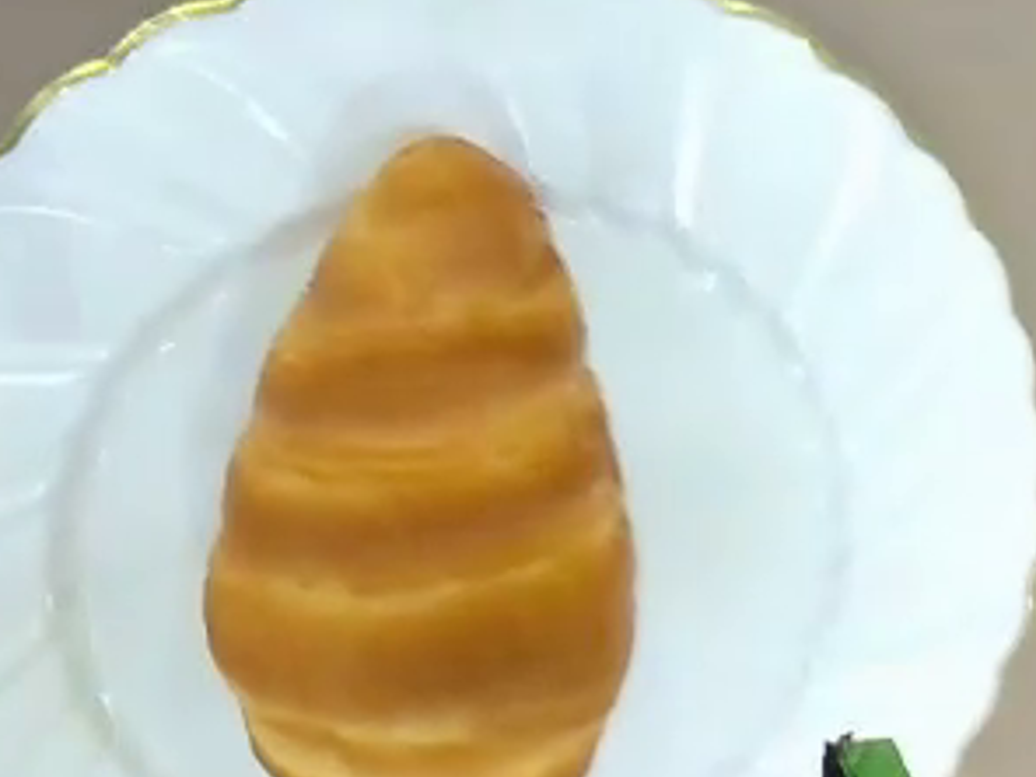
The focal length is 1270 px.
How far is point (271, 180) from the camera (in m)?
0.193
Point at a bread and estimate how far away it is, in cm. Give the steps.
Position in the image: (418, 582)
Opposite edges: (232, 457), (631, 598)
Size in the image = √((631 - 232)² + (598 - 457)²) = 423 px
Actual size ≈ 6.6 cm
Depth = focal length · actual size / size in the image = 1270 · 6.6 / 423 = 19.8 cm
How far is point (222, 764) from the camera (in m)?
0.231
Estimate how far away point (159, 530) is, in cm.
21.4
